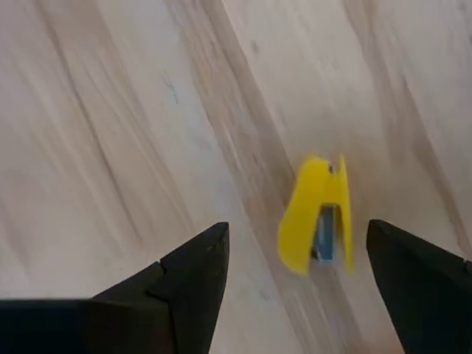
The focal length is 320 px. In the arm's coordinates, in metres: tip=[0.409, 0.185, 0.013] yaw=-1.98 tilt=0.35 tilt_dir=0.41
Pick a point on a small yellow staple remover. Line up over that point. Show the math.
Small yellow staple remover: pixel (318, 228)
Where the gripper would land: (298, 232)
Error right in the image ~ 0.007 m
Error up in the image ~ 0.004 m
Image right, in the arm's axes = (cos(yaw), sin(yaw)) = (cos(-1.98), sin(-1.98)) = (-0.398, -0.917)
Image up, in the arm's axes = (-sin(yaw), cos(yaw)) = (0.917, -0.398)
Move = error right * image right + error up * image up = 0.007 * (-0.398, -0.917) + 0.004 * (0.917, -0.398) = (0.001, -0.008) m
New position = tip + move = (0.409, 0.185) + (0.001, -0.008) = (0.410, 0.177) m
Length of the move = sqrt(0.001**2 + (-0.008)**2) = 0.008 m
Lined up before the move (within 0.02 m)? 0.008 < 0.02, so yes
